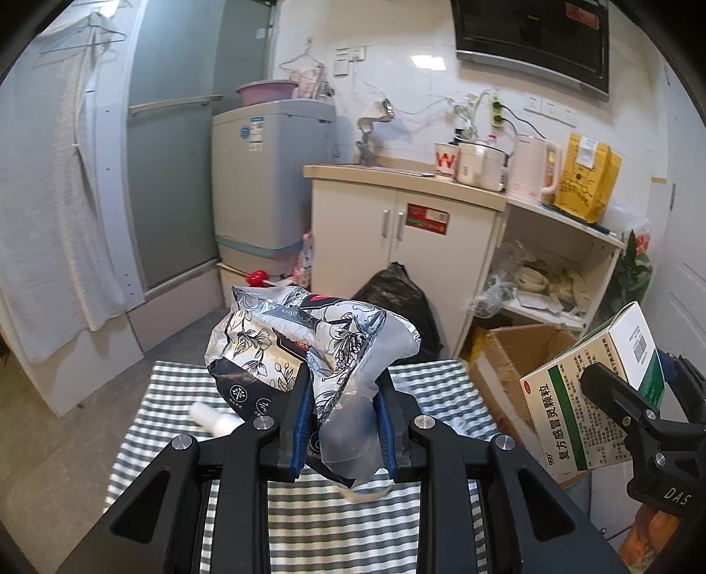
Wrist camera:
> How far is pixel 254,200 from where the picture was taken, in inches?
Looks like 40.9 in.
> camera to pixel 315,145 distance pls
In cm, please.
I'd say 105.3 cm.
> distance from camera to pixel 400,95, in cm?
The depth is 99.3 cm.
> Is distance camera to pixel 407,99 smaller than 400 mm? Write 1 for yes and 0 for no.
0
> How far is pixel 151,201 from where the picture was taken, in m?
I'd say 0.931 m.
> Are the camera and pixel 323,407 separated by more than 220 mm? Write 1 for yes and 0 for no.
0
